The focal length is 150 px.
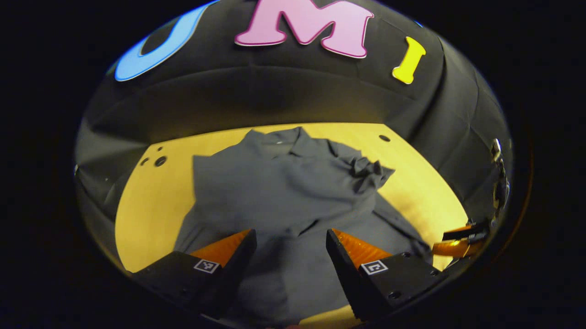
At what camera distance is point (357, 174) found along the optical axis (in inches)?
12.46

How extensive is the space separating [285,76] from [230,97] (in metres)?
0.17

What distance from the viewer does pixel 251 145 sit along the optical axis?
0.41m

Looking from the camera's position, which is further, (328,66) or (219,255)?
(328,66)

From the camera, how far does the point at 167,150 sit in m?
0.40

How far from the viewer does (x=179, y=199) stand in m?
0.26

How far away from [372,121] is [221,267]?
29.07 inches

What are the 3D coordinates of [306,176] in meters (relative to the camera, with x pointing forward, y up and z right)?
(0.329, -0.023, 0.031)

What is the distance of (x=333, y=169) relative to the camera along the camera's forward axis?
34.6 centimetres

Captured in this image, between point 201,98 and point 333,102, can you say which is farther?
point 333,102

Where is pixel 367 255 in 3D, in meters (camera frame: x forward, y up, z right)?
(0.079, -0.074, 0.056)

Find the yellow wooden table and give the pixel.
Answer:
(151, 205)

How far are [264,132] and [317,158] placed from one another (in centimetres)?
21.5

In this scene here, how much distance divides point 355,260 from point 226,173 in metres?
0.32

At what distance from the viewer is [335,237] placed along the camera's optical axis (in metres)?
0.12

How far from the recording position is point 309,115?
491mm

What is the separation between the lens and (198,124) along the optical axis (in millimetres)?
405

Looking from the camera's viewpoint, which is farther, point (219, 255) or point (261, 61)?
point (261, 61)
